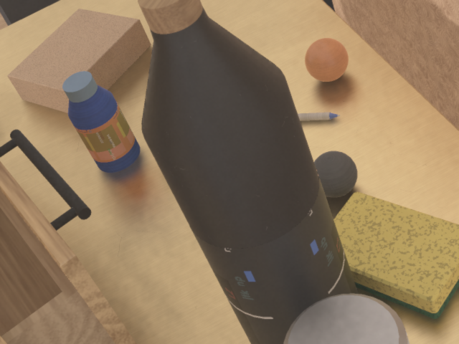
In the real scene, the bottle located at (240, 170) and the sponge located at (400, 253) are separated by 8.6 inches, point to point.
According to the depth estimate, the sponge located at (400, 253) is 24.6 inches from the camera.
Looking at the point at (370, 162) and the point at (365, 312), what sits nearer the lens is the point at (365, 312).
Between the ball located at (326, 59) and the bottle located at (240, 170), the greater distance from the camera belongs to the ball.
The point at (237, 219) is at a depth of 19.0 inches.
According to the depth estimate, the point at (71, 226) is 31.4 inches from the camera.
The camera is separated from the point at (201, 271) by 27.8 inches.
